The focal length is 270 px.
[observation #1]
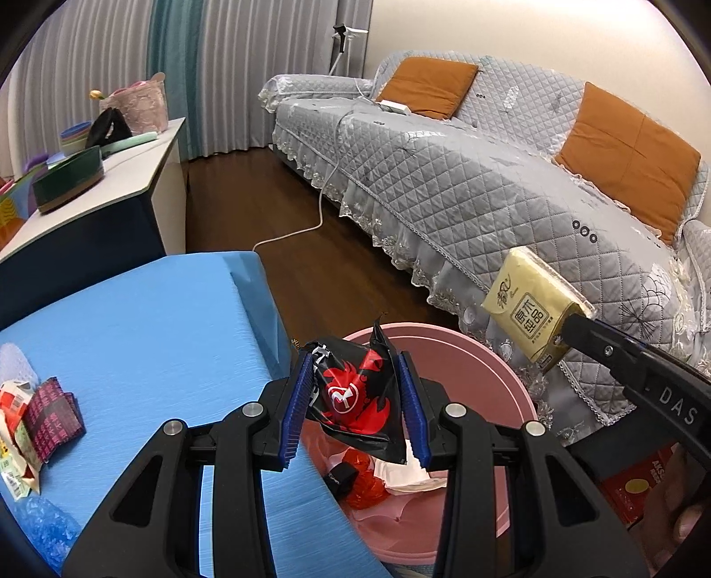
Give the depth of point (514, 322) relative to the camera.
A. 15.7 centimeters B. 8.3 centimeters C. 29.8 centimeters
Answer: A. 15.7 centimeters
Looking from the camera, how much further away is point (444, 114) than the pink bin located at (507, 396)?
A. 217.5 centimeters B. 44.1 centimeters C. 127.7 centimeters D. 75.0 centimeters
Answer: D. 75.0 centimeters
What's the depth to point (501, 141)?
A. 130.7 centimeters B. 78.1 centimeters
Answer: B. 78.1 centimeters
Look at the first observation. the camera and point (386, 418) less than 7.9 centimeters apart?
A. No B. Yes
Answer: A. No
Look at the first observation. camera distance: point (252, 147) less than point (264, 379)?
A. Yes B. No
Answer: B. No
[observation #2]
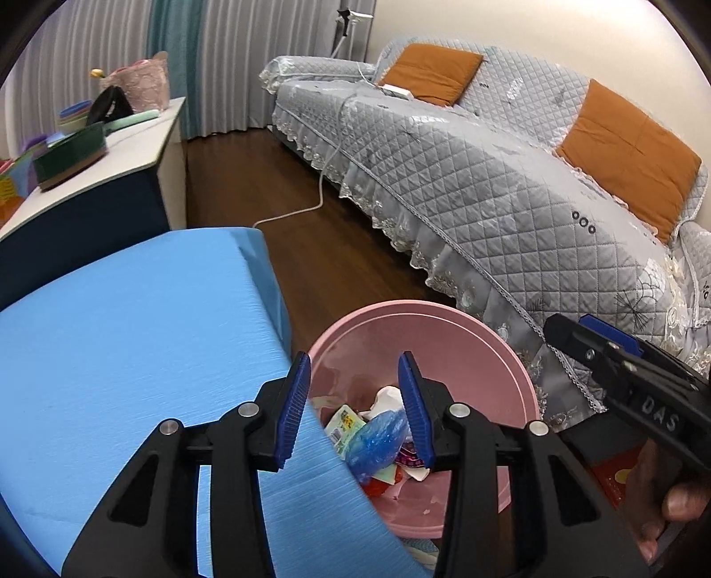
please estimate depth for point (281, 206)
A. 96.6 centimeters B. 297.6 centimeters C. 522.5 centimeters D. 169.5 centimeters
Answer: A. 96.6 centimeters
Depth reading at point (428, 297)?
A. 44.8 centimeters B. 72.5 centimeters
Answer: B. 72.5 centimeters
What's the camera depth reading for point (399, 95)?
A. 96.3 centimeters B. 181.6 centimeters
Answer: A. 96.3 centimeters
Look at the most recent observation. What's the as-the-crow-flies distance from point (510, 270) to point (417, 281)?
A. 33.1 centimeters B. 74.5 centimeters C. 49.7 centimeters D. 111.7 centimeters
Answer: A. 33.1 centimeters
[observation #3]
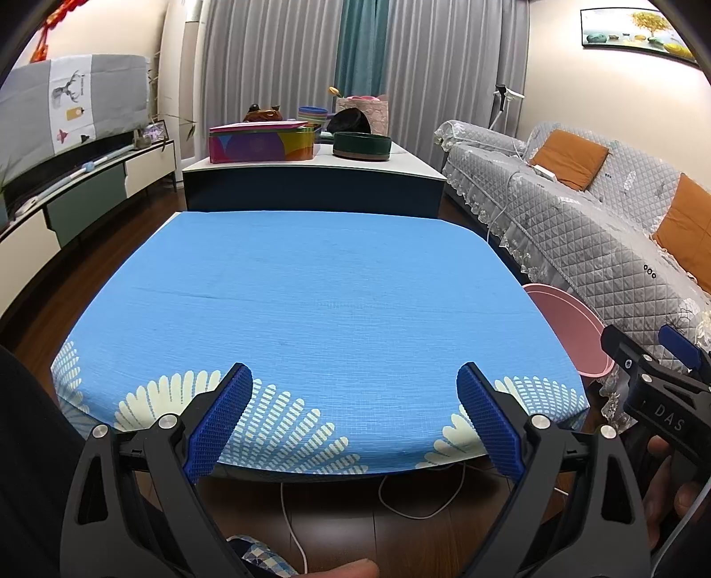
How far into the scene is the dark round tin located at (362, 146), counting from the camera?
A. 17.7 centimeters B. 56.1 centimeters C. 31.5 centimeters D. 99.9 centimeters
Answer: B. 56.1 centimeters
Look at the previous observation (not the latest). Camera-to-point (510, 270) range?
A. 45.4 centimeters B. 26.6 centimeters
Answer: A. 45.4 centimeters
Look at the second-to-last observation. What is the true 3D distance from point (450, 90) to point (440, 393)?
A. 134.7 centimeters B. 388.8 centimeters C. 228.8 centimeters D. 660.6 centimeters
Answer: A. 134.7 centimeters
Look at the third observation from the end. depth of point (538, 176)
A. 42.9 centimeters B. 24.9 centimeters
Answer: A. 42.9 centimeters
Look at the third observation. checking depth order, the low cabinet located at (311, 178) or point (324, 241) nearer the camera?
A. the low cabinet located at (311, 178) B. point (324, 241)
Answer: B. point (324, 241)
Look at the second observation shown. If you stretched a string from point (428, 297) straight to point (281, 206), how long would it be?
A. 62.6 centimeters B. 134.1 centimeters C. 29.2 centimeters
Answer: A. 62.6 centimeters
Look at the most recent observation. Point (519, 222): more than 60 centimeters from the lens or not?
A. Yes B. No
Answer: A. Yes
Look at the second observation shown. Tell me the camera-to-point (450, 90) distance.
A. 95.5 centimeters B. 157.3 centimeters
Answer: A. 95.5 centimeters
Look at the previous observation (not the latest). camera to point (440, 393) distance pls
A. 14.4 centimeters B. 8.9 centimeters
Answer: B. 8.9 centimeters
